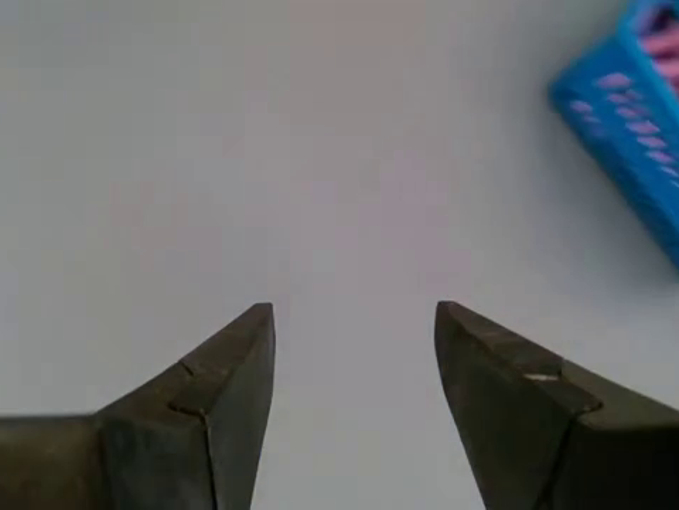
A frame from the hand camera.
Depth of point <613, 101> from the viewer (mm)? Roughly is fine. 173 millimetres
Depth of point <502, 173> from the viewer (mm)? Roughly is fine. 203 millimetres
Depth of the blue tray seen at <652, 157> from the viewer (mm)? Roughly is fine. 178 millimetres
Depth of point <116, 51> from the viewer (mm)? Roughly is fine. 166 millimetres
Depth of point <21, 122> from the viewer (mm)? Roughly is fine. 160 millimetres
Depth of point <360, 376> from the viewer (mm)? Roughly is fine. 193 millimetres
In three-dimensional space, how far apart are point <502, 173> and the blue tray seen at <652, 157> (mm)? Roughly is fine. 53 millimetres
